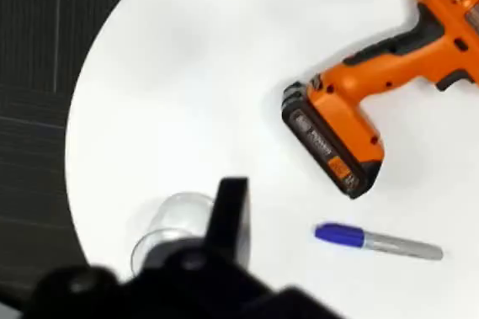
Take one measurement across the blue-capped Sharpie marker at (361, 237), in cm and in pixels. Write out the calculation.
True size ≈ 14.1 cm
Edge pixels: (315, 229), (443, 253)
Size in the image = √((443 - 315)² + (253 - 229)²) = 130 px
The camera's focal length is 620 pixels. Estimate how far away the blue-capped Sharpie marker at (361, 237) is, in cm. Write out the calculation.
Depth = focal length · true size / size in the image = 620 · 14.1 / 130 = 67.2 cm
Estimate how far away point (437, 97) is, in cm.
61.1
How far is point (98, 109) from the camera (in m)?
0.623
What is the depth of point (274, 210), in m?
0.656
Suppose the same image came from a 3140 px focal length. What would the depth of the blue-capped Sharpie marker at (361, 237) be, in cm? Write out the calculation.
Depth = focal length · true size / size in the image = 3140 · 14.1 / 130 = 340.6 cm
